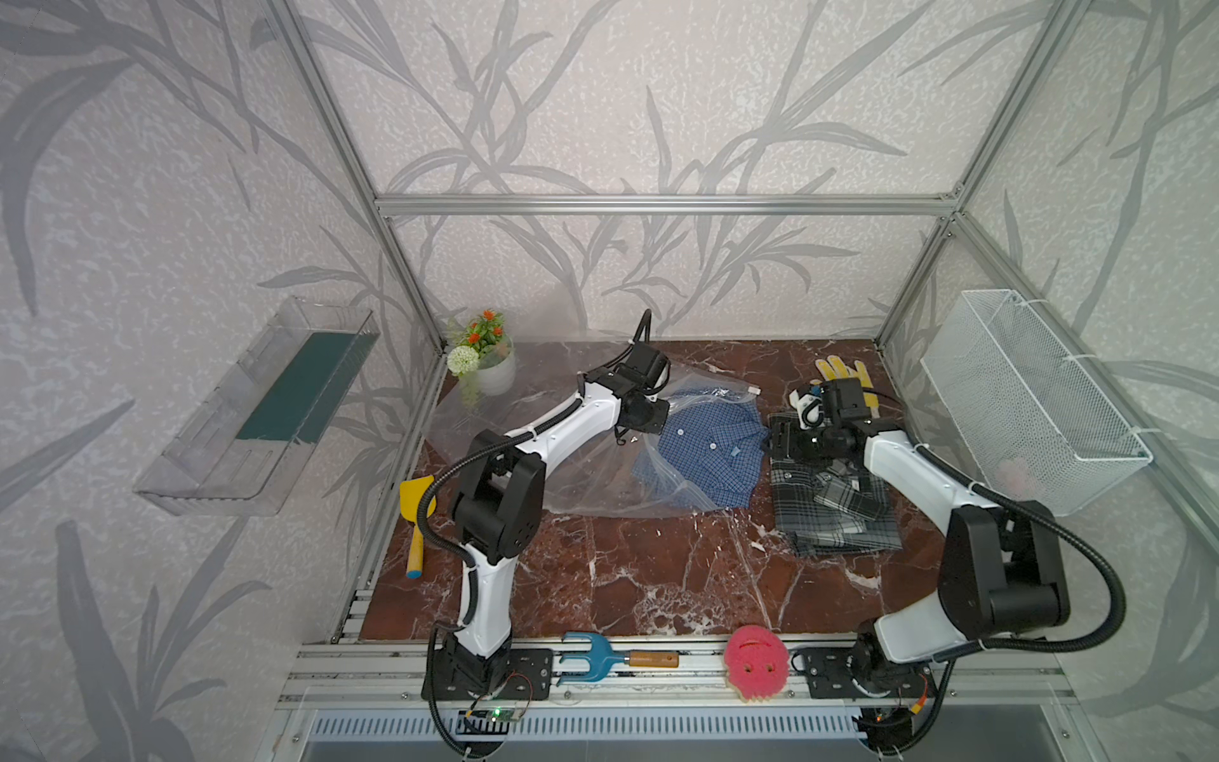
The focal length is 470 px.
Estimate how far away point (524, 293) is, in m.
1.159
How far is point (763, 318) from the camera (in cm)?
122.9
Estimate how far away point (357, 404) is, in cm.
94.1
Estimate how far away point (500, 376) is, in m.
1.045
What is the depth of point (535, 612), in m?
0.812
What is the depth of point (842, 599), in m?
0.827
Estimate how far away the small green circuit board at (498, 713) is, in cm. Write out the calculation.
Real size ~ 8.1 cm
Opposite edges: (472, 713), (524, 713)
Size in the image = 524 - 472 = 52 px
Distance = focal length * real size / size in the image = 470 * 8.1 / 52 = 73.2 cm
